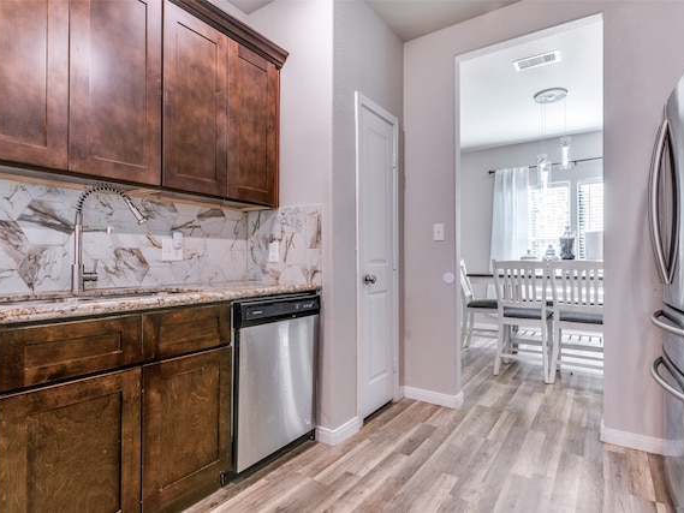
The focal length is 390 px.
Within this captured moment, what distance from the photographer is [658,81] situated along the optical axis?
2.16m

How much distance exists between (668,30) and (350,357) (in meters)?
2.54

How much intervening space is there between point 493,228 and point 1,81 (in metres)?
5.69

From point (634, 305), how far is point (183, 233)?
264 cm

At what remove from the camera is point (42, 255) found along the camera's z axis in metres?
1.73

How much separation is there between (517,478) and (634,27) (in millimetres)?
2532

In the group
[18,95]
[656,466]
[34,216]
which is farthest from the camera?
[656,466]

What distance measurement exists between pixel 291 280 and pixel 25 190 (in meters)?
1.37

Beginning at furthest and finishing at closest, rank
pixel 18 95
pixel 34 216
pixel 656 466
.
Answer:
pixel 656 466 > pixel 34 216 > pixel 18 95

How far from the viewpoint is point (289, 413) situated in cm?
204

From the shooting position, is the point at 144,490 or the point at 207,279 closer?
the point at 144,490

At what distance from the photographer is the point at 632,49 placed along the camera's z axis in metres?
2.22

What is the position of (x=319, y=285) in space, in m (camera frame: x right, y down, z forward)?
(-0.13, 0.17, 2.25)

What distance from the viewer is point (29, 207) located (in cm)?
169

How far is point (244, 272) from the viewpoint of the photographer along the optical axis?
106 inches

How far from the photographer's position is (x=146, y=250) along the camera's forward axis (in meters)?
2.12

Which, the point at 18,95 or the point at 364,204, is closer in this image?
the point at 18,95

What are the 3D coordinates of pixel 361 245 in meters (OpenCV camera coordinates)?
(0.12, -0.07, 2.54)

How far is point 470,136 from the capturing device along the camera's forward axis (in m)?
5.46

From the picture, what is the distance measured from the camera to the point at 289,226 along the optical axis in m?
2.44

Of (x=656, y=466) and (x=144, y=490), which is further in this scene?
(x=656, y=466)

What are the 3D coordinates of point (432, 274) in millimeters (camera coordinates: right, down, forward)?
(677, 136, 2930)

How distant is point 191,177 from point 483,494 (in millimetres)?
2080
